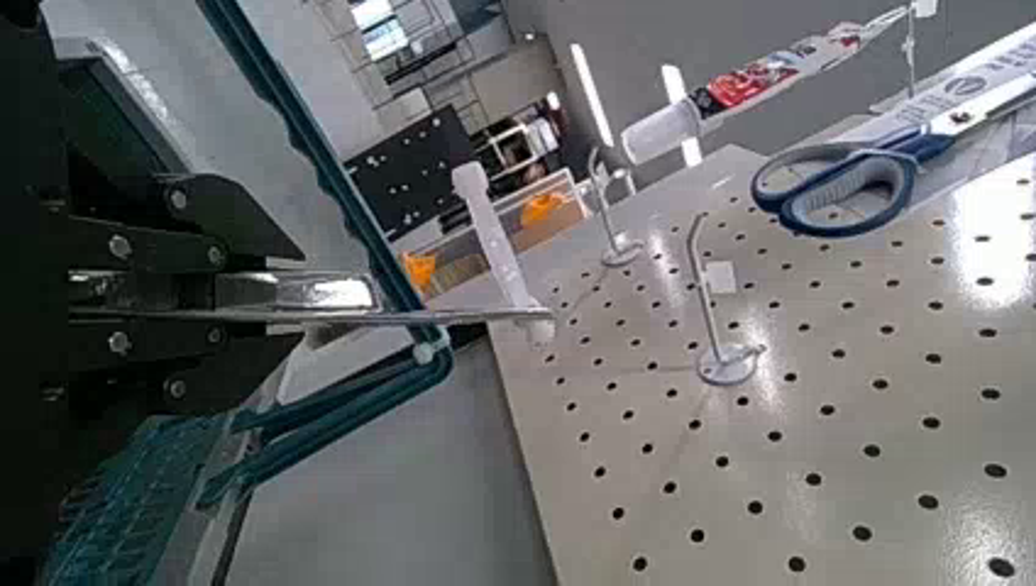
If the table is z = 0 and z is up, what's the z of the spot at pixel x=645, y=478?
3.0cm
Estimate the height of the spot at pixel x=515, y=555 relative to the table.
0.0cm
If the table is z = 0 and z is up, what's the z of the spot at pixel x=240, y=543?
0.0cm
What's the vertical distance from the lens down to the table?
26.0cm
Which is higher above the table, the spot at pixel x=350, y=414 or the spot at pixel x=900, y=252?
the spot at pixel x=350, y=414
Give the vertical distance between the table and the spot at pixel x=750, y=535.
3.0cm
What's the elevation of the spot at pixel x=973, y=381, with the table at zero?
2.9cm
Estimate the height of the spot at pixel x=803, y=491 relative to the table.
3.0cm
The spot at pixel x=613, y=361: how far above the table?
3.0cm
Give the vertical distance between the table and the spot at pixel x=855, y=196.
10.9cm
